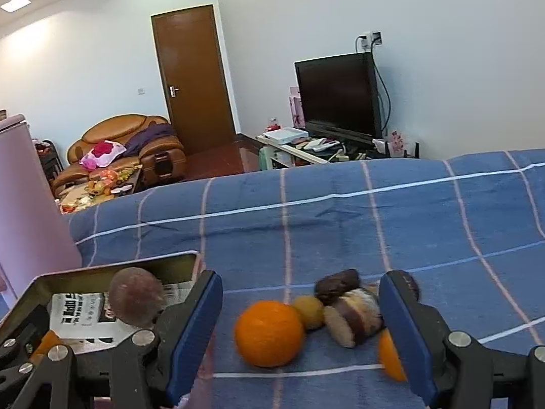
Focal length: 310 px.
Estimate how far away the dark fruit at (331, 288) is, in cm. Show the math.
Real span ≈ 3.7 cm
Edges: (316, 298), (358, 272)
Span in pixels = √((358 - 316)² + (298 - 272)²) = 49 px
Depth = focal length · real span / span in pixels = 310 · 3.7 / 49 = 23.4 cm
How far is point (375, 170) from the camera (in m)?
0.320
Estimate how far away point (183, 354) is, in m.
0.071
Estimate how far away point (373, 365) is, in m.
0.175
